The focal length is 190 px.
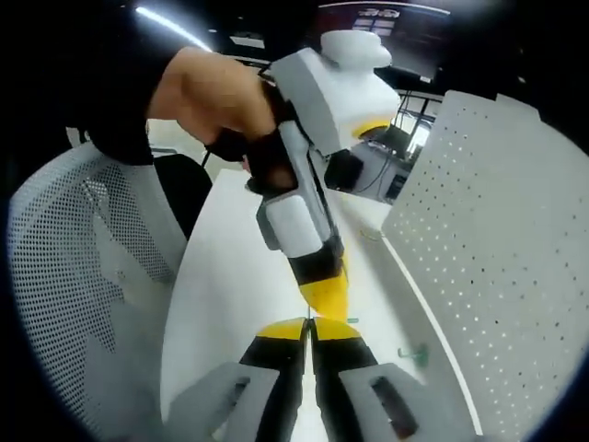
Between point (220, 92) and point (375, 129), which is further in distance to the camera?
point (375, 129)

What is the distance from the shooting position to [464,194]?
234mm

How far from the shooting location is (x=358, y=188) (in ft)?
7.94

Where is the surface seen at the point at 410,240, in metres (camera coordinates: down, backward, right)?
(0.029, -0.341, 0.204)

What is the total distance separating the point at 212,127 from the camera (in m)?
0.11

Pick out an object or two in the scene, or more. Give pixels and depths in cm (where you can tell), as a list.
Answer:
- green hook (354, 320): 22.7 cm
- loose hook (416, 355): 19.4 cm
- plate (498, 230)

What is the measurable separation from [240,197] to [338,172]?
2.40 m

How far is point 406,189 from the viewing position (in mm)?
368

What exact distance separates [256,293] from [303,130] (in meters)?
0.19

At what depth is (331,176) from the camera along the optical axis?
2702mm

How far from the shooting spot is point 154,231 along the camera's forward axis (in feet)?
0.56

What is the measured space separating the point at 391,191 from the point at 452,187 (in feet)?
6.60

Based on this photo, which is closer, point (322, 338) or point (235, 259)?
point (322, 338)

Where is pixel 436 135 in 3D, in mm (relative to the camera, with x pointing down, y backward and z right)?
(-175, -286, 253)

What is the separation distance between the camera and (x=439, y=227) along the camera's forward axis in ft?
0.92

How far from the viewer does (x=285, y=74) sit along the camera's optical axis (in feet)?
0.26

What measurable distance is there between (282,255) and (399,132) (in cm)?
289.4

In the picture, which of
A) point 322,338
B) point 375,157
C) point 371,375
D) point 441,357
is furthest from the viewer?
point 375,157
